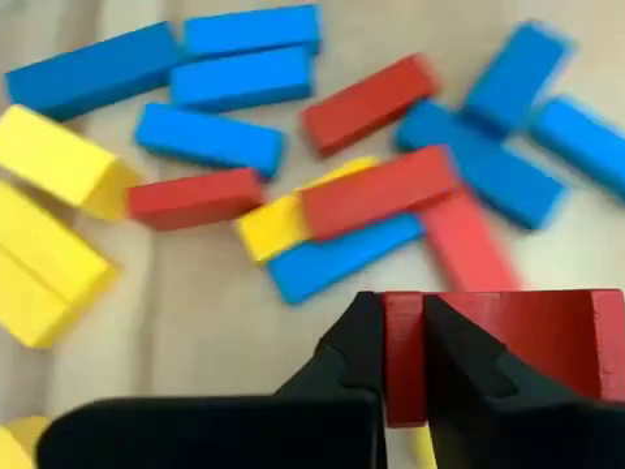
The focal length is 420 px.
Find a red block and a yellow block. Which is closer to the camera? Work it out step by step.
Red block: at (369, 104), depth ≈ 22.4 cm
Yellow block: at (27, 142), depth ≈ 19.9 cm
Depths: 19.9 < 22.4
Closer: yellow block
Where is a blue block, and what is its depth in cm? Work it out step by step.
Pixel: (91, 77)
Opposite edges: (15, 102), (179, 49)
Apparent size = √((179 − 15)² + (102 − 49)²) = 172 px
Real size ≈ 8.9 cm
Depth = focal length × real size / apparent size = 420 × 8.9 / 172 = 21.7 cm
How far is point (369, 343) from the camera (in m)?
0.075
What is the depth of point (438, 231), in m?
0.209
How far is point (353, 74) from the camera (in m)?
0.244
